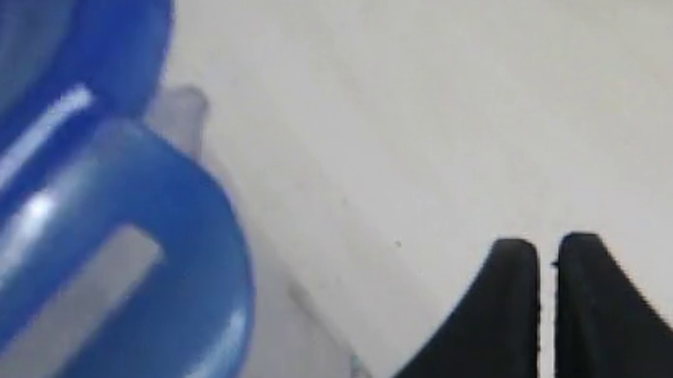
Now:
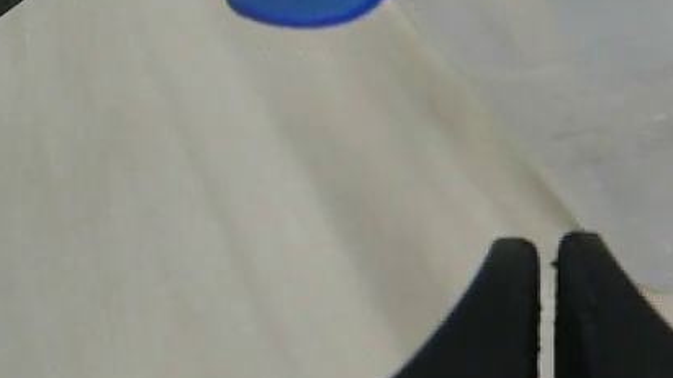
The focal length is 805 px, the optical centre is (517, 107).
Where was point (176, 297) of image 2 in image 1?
out of view
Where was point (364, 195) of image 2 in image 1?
out of view
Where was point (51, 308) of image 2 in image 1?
out of view
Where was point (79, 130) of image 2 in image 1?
out of view
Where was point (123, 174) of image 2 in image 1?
out of view
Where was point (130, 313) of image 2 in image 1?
out of view
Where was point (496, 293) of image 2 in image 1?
on the gripper
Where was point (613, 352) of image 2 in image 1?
on the gripper
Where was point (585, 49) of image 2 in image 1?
out of view
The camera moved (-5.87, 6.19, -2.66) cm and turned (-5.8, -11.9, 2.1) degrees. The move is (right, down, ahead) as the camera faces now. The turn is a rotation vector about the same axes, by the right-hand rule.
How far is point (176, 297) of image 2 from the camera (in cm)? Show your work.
Match in image 1: out of view, so can't triangulate
Depth by eye ≈ 31.2 cm
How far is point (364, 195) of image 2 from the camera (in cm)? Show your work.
Match in image 1: out of view, so can't triangulate
Depth by eye ≈ 30.7 cm
